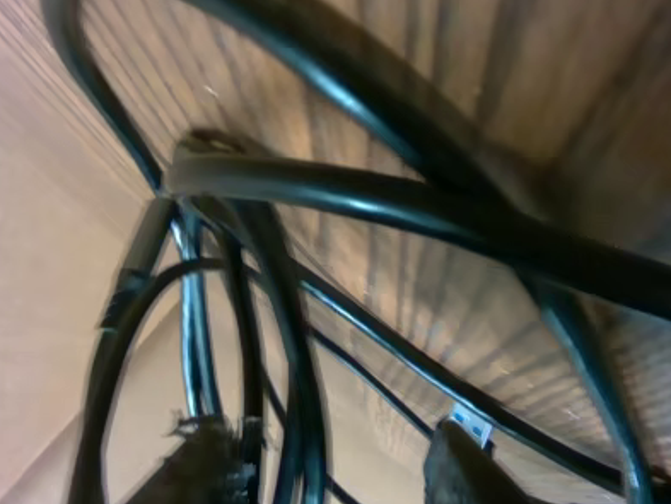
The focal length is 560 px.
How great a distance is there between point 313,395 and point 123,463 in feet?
2.853

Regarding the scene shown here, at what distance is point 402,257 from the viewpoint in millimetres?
99

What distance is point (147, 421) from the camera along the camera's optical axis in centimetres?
89.0

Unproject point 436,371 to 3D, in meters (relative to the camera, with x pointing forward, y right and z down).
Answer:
(0.155, 0.028, 0.033)

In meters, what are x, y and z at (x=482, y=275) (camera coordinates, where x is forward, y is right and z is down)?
(0.083, 0.022, 0.004)

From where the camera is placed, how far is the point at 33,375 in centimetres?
67.4

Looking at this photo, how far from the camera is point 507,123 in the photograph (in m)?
0.052

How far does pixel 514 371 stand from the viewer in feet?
0.378

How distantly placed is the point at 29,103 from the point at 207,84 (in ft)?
0.563

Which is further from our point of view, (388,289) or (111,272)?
(111,272)

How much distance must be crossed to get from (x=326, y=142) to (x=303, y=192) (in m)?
0.014

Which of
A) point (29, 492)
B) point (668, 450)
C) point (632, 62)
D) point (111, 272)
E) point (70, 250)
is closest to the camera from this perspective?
point (632, 62)

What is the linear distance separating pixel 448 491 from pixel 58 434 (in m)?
0.860

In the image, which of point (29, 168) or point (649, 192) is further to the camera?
point (29, 168)

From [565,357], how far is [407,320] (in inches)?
1.98

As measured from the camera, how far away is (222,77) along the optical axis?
0.084m

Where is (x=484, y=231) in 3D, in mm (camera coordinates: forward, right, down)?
(57, 15, -2)

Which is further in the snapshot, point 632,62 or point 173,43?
point 173,43

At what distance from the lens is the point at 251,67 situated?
0.247ft

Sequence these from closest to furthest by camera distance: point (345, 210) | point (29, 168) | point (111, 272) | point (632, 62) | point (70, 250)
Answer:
point (632, 62)
point (345, 210)
point (29, 168)
point (70, 250)
point (111, 272)

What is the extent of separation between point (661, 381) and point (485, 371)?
56 mm

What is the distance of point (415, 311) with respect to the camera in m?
0.125

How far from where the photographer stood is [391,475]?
0.807 meters
